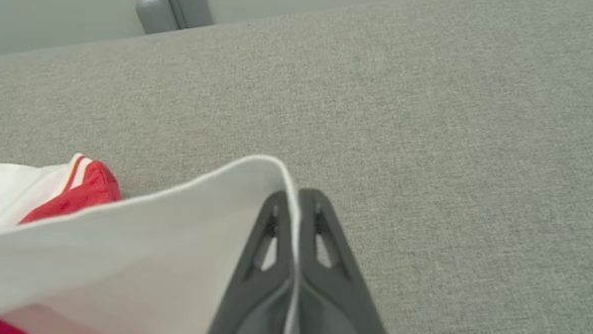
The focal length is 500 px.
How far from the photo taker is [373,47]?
0.342 m

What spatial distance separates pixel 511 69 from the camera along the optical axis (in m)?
0.313

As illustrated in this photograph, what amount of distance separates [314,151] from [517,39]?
165mm

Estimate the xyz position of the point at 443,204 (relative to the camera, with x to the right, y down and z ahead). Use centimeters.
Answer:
(7.3, 1.9, 25.1)

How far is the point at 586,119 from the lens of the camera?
282 millimetres

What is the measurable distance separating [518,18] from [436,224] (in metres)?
0.189

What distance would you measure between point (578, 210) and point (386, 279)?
0.102 m

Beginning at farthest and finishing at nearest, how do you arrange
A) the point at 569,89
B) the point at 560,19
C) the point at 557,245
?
the point at 560,19, the point at 569,89, the point at 557,245

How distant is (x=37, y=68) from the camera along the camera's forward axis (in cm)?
37.6

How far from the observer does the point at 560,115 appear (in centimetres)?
28.4

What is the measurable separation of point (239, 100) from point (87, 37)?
46.9 cm

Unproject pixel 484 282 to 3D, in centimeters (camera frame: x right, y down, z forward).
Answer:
(8.4, 5.1, 22.4)

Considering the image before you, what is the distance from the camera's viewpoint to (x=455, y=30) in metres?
0.346

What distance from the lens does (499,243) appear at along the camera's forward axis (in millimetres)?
236

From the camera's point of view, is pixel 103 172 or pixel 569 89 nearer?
pixel 103 172

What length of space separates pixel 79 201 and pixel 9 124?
132mm

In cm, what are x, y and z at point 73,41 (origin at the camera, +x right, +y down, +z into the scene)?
(-31.3, -17.6, 68.4)

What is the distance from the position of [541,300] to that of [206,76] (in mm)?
239

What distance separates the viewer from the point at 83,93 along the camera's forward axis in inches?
13.38

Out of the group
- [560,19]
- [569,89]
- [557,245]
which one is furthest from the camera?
[560,19]

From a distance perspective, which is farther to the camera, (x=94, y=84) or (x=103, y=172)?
(x=94, y=84)

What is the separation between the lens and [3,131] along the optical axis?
1.042ft
